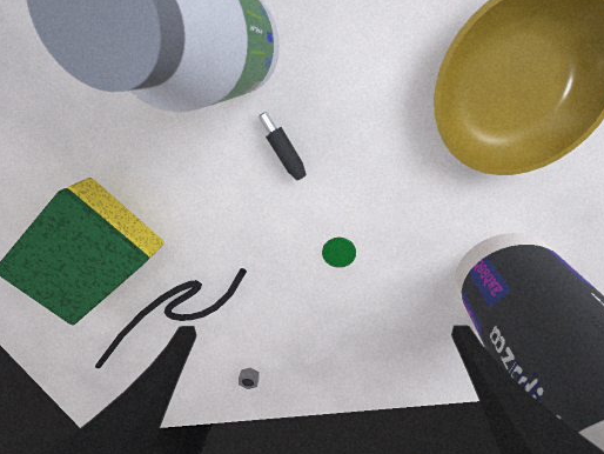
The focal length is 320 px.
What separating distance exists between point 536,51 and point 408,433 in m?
2.14

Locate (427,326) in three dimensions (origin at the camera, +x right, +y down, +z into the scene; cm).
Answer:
(9.4, 7.6, 23.6)

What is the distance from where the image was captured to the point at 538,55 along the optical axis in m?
0.15

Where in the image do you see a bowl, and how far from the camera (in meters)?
(531, 74), 0.156 meters

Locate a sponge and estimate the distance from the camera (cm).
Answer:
(78, 251), 20.7 cm

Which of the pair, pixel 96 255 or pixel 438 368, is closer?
pixel 96 255

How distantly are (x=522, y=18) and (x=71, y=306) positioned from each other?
310 millimetres

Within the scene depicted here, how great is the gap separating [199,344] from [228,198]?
13.8 centimetres

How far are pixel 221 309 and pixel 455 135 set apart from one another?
7.87 inches

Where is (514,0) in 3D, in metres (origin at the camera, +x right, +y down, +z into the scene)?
(0.090, -0.095, 0.138)

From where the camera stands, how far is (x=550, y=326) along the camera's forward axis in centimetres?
13.2

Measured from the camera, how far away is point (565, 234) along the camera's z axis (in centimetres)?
19.3

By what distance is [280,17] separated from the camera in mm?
162

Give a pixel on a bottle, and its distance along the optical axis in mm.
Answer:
[153,28], 77 mm

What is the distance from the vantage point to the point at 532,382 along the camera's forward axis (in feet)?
0.41

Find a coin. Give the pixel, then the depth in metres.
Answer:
(339, 252), 0.214 metres

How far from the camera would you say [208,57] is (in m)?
0.10

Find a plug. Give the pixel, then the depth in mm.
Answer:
(283, 147), 180 mm

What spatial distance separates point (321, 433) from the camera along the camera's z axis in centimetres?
187.1

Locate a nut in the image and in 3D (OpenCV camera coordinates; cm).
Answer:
[248,378], at (-4.6, 13.0, 27.1)

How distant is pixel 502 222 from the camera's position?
194 millimetres
